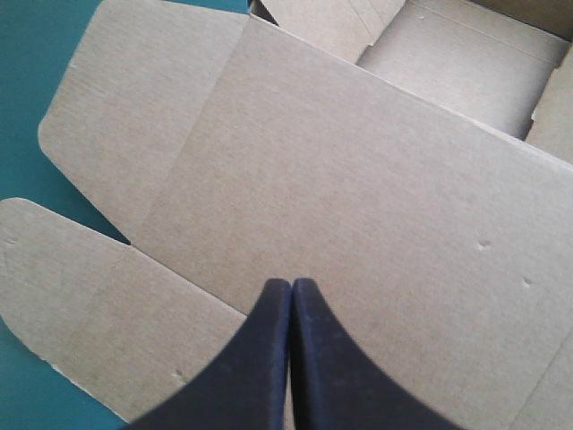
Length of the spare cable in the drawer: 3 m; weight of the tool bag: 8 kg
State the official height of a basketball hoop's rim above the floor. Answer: 10 feet (about 3.05 m)
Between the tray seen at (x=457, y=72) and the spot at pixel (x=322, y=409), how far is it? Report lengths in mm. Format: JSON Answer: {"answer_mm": 389}
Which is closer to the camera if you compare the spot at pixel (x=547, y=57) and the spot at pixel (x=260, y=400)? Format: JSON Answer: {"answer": "spot at pixel (x=260, y=400)"}
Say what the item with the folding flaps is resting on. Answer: The open cardboard box is resting on a teal surface.
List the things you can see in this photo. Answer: There is a brown cardboard box with flaps, a teal surface and a dark gripper.
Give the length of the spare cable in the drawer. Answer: 3 m
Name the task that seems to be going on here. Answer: Possibly folding or closing a box
